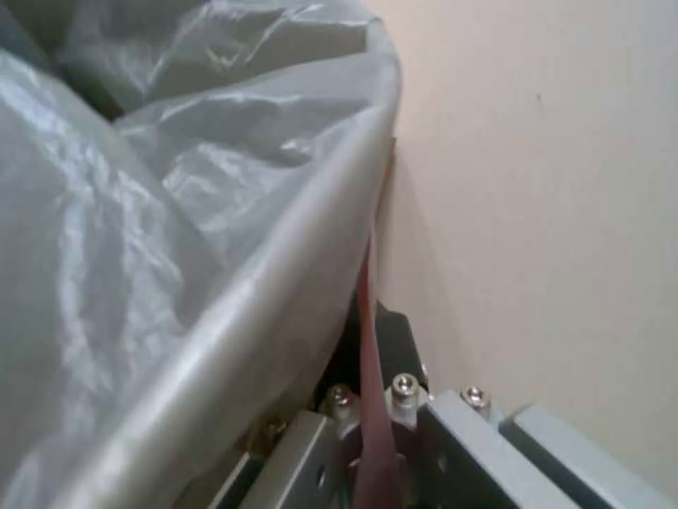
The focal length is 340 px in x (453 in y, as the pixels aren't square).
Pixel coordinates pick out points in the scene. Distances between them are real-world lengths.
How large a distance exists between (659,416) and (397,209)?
1.385 feet

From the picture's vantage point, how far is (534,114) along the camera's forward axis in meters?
0.482

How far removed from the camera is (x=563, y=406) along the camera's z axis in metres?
0.507

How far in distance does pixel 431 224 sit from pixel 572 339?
0.240 meters

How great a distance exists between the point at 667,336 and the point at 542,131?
0.846 feet

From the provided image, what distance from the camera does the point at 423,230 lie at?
569 millimetres

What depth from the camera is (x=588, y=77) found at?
0.448 metres

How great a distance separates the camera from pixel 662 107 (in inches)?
16.47

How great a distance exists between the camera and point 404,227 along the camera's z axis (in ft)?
1.930

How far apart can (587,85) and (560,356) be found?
0.942ft

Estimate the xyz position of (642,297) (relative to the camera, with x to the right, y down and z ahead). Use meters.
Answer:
(0.404, 0.040, 0.449)

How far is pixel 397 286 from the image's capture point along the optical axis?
606 millimetres

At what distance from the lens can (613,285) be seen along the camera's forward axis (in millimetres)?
461

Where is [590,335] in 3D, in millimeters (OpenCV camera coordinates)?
(358, 84, 481)

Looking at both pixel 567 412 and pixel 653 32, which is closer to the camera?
pixel 653 32

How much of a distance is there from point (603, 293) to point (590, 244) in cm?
5.3

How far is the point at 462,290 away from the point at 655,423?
27.9 centimetres

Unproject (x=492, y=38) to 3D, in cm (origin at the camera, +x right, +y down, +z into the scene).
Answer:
(22.4, -24.0, 49.4)

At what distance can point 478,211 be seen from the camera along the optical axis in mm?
524
